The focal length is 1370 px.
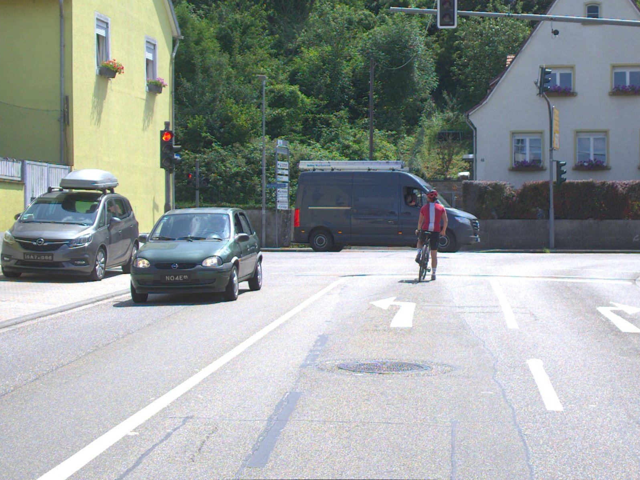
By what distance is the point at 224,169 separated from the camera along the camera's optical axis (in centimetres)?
5530

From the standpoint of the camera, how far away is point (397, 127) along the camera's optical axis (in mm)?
74349

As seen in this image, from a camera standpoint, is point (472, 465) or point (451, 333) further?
point (451, 333)

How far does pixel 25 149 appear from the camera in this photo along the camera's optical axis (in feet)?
103

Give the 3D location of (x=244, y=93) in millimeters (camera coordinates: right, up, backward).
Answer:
(-3292, 6352, -59607)

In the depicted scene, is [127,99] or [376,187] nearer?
[127,99]

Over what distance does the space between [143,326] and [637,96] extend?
4119cm

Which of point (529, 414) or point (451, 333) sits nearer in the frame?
point (529, 414)

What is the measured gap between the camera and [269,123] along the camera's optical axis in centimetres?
5836

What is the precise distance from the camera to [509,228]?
50.4 m

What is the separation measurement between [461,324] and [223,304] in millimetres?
4487

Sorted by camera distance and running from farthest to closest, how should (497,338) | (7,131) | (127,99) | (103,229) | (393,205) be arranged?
(393,205) → (127,99) → (7,131) → (103,229) → (497,338)

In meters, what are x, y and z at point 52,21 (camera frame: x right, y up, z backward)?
(-6.06, 4.92, -31.04)

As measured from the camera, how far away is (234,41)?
7393 centimetres

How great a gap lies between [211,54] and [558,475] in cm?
5774

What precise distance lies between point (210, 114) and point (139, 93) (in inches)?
932

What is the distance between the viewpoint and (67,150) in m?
31.0

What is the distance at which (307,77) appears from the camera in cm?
7377

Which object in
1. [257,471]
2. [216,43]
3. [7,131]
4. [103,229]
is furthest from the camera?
[216,43]

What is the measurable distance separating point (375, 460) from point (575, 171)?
4226cm

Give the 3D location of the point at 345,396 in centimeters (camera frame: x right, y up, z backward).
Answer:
(20, -122, -1079)

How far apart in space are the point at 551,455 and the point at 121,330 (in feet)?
28.1

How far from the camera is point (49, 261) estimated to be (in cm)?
2474
